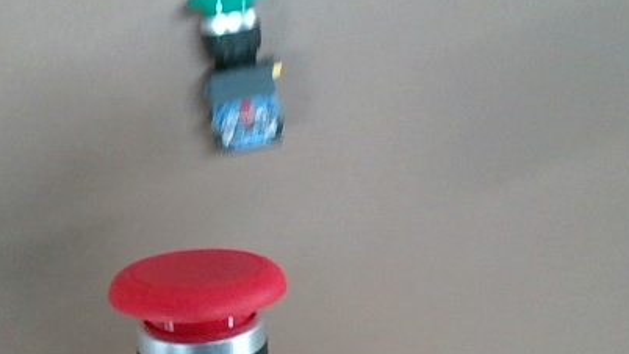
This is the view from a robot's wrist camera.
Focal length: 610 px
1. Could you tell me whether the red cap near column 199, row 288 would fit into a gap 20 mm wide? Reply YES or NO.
NO.
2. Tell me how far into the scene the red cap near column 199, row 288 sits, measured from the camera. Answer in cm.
12.9 cm.
